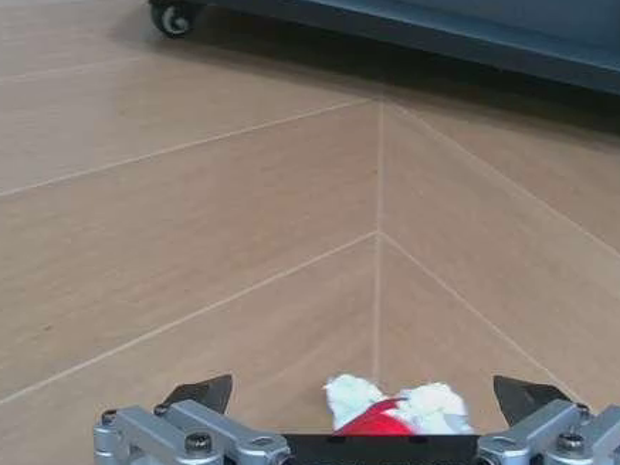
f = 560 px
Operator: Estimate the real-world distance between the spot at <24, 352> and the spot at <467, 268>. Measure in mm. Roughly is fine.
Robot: They're about 256 millimetres apart.
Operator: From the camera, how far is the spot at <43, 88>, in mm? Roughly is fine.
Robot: It's roughly 443 millimetres from the lens.
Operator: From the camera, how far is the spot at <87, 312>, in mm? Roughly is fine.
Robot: That's 286 millimetres.
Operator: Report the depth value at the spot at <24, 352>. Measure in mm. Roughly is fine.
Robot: Estimated at 262 millimetres.
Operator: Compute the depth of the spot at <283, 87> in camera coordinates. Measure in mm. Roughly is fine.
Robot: Approximately 505 millimetres.
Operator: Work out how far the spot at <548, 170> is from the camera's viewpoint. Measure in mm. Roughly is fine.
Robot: It's about 465 millimetres away.
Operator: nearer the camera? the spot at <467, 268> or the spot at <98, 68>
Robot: The spot at <467, 268> is closer.
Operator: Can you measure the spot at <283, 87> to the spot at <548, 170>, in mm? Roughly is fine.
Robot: roughly 242 millimetres
